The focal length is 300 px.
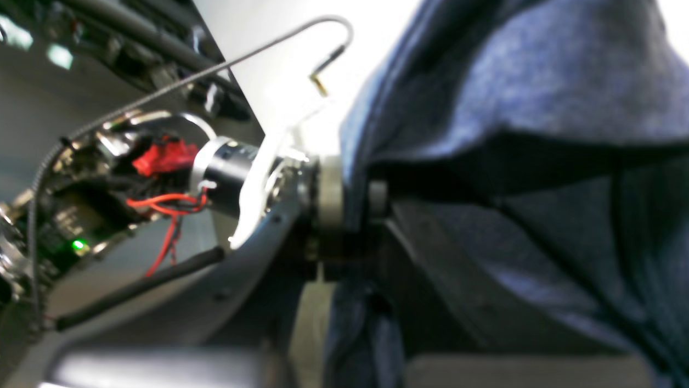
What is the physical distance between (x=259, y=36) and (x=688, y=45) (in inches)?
18.92

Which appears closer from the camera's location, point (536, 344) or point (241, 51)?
point (536, 344)

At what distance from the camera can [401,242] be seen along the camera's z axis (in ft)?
0.248

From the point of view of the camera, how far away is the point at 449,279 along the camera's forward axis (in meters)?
0.062

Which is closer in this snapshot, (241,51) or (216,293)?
(216,293)

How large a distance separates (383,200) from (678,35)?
8.31 inches

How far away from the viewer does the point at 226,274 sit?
2.53 inches

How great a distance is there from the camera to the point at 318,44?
373mm

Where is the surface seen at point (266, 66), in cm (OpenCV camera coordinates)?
(-11.2, -18.4, 43.5)

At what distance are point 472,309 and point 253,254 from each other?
48mm

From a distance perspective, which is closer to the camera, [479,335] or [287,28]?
[479,335]

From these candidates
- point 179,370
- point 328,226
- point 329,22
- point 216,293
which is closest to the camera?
point 179,370

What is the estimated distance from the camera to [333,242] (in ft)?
0.316

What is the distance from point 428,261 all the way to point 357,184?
0.038 meters

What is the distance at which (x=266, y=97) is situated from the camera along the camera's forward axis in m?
0.411

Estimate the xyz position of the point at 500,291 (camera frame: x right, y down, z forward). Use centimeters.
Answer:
(3.1, 1.9, 5.9)

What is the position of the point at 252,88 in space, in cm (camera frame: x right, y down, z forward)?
(-13.6, -15.5, 44.4)

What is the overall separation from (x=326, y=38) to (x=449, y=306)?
37.9 centimetres

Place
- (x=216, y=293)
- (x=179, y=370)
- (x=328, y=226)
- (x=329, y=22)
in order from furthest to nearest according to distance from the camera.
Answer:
(x=329, y=22), (x=328, y=226), (x=216, y=293), (x=179, y=370)

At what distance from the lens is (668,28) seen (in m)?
0.166

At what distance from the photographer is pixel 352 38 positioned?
338 millimetres

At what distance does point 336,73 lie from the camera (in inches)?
13.29
